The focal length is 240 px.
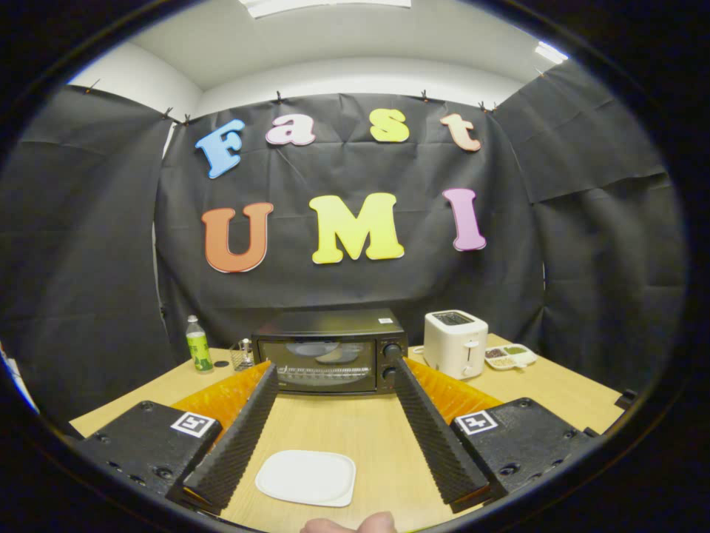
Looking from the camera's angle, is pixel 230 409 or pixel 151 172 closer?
pixel 230 409

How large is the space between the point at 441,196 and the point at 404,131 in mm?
422

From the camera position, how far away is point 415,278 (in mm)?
871

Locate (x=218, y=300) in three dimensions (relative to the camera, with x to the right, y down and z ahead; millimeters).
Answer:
(-519, 144, 812)

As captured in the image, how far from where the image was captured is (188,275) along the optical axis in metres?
0.806

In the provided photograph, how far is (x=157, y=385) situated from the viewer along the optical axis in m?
0.421

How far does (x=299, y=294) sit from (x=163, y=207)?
765 millimetres

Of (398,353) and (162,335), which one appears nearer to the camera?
(398,353)

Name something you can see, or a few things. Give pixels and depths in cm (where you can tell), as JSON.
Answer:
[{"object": "wooden table", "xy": [339, 429], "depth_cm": 35.3}, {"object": "white slot toaster", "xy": [455, 343], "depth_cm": 48.9}, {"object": "green-labelled bottle", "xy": [199, 345], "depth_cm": 54.2}, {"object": "black toaster oven", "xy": [331, 352], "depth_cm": 46.6}, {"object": "white square plate", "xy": [307, 477]}, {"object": "small glass jar", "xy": [242, 355]}]

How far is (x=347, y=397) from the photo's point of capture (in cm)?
47.8

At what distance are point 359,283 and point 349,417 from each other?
53.9cm

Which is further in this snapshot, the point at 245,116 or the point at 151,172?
the point at 245,116

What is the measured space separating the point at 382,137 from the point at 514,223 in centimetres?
75.2

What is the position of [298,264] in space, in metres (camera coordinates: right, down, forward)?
(-0.204, -0.009, 0.858)

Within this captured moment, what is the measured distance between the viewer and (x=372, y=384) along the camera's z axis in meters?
0.474

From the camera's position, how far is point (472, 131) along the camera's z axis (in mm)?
981

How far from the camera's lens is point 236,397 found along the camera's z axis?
0.090 meters

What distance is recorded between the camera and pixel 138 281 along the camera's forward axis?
26.03 inches
